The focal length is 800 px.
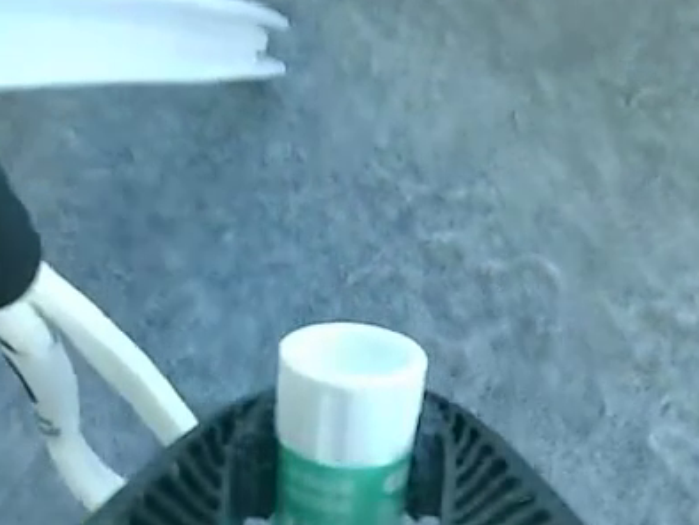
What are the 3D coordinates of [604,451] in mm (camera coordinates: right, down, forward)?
(71, 53, 221)

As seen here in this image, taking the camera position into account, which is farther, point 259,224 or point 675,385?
point 259,224

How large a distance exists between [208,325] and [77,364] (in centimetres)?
3.9

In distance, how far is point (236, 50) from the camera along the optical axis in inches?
10.41

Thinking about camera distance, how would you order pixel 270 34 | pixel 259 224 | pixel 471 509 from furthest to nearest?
pixel 270 34, pixel 259 224, pixel 471 509

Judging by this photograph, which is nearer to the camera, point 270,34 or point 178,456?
point 178,456

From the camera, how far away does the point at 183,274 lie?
0.246m

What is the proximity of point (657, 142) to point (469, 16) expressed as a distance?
78 mm

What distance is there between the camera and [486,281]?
242 millimetres

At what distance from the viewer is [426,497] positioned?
116 mm

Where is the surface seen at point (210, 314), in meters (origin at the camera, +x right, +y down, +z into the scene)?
(-0.042, 0.016, 0.241)

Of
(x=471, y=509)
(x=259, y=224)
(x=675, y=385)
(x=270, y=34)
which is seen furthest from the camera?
(x=270, y=34)

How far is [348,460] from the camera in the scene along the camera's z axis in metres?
0.111

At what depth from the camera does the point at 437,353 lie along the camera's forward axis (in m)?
0.233

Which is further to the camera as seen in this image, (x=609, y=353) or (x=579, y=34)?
(x=579, y=34)

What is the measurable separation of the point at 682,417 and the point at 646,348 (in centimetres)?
2.2

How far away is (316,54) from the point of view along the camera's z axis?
0.905 ft

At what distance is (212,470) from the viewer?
0.351ft

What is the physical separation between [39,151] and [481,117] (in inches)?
5.70

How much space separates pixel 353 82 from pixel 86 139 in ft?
0.296

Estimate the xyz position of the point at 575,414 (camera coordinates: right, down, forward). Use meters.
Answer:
(0.064, 0.043, 0.225)

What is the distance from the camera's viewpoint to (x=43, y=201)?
25.8 cm

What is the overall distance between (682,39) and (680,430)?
0.448 ft
